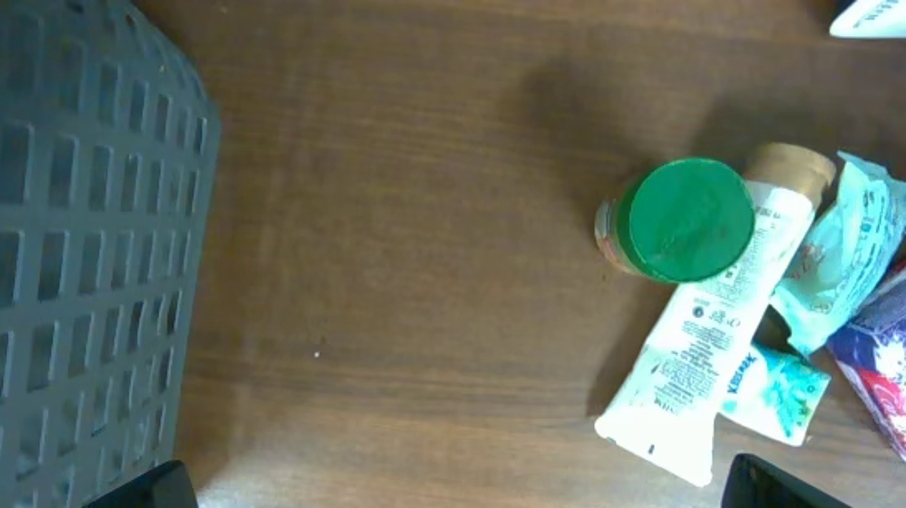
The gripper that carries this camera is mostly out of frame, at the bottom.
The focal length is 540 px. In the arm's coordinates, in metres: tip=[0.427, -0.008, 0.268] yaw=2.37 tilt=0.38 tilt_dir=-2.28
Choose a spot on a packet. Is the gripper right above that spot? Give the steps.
Packet: at (850, 245)
Where the gripper would land: (473, 318)
Error right in the picture: about 0.221 m
Error up in the picture: about 0.051 m
Picture right, in the arm's axes = (cos(yaw), sin(yaw)) = (cos(2.37), sin(2.37)) = (-0.717, 0.697)
Picture up, in the arm's axes = (-sin(yaw), cos(yaw)) = (-0.697, -0.717)
Move = error right * picture right + error up * picture up = 0.221 * (-0.717, 0.697) + 0.051 * (-0.697, -0.717) = (-0.194, 0.117) m
Target = tip + move = (0.427, -0.008) + (-0.194, 0.117) = (0.233, 0.109) m
Distance to move = sqrt((-0.194)^2 + 0.117^2) = 0.227 m
Lined up (within 0.02 m)? 0.227 >= 0.02, so no
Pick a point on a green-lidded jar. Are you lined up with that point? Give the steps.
Green-lidded jar: at (673, 230)
Where the gripper would land: (473, 318)
Error right in the picture: about 0.104 m
Error up in the picture: about 0.057 m
Picture right, in the arm's axes = (cos(yaw), sin(yaw)) = (cos(2.37), sin(2.37)) = (-0.717, 0.697)
Picture up, in the arm's axes = (-sin(yaw), cos(yaw)) = (-0.697, -0.717)
Move = error right * picture right + error up * picture up = 0.104 * (-0.717, 0.697) + 0.057 * (-0.697, -0.717) = (-0.114, 0.032) m
Target = tip + move = (0.427, -0.008) + (-0.114, 0.032) = (0.313, 0.024) m
Distance to move = sqrt((-0.114)^2 + 0.032^2) = 0.118 m
Lined up (within 0.02 m)? 0.118 >= 0.02, so no
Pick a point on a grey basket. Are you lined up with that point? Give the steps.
Grey basket: at (77, 121)
Where the gripper would land: (473, 318)
Error right in the picture: about -0.151 m
Error up in the picture: about 0.093 m
Picture right, in the arm's axes = (cos(yaw), sin(yaw)) = (cos(2.37), sin(2.37)) = (-0.717, 0.697)
Picture up, in the arm's axes = (-sin(yaw), cos(yaw)) = (-0.697, -0.717)
Move = error right * picture right + error up * picture up = -0.151 * (-0.717, 0.697) + 0.093 * (-0.697, -0.717) = (0.043, -0.172) m
Target = tip + move = (0.427, -0.008) + (0.043, -0.172) = (0.470, -0.180) m
Distance to move = sqrt(0.043^2 + (-0.172)^2) = 0.177 m
Lined up (within 0.02 m)? 0.177 >= 0.02, so no
